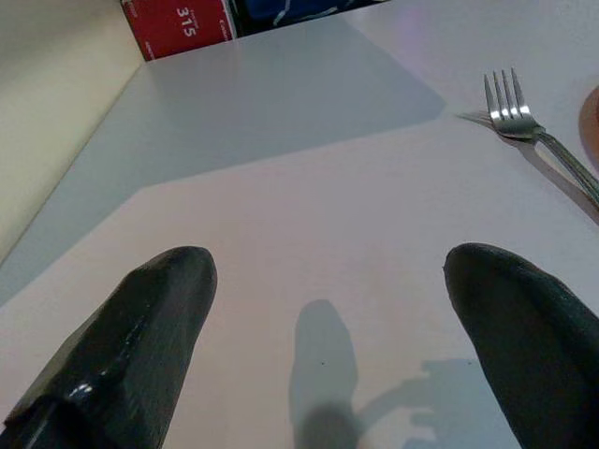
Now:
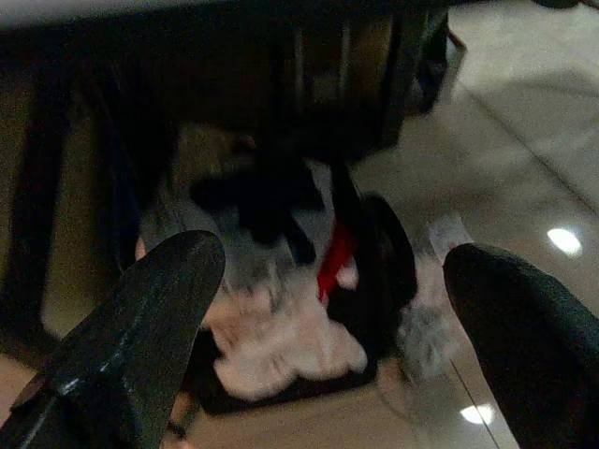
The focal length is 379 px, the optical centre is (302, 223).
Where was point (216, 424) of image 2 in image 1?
out of view
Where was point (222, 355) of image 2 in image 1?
out of view
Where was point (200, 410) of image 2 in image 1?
out of view
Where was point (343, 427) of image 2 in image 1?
out of view
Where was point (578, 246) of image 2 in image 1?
out of view
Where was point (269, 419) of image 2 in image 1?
out of view
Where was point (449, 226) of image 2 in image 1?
out of view
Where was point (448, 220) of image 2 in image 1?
out of view
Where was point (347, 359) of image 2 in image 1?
out of view
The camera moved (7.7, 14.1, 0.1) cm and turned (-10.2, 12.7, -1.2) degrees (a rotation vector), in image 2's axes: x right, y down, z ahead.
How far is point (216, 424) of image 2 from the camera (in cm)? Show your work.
Same point in image 1: out of view, so can't triangulate
Estimated depth ≈ 67.9 cm
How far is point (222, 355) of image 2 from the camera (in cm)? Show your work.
Same point in image 1: out of view, so can't triangulate
Estimated depth ≈ 54.1 cm
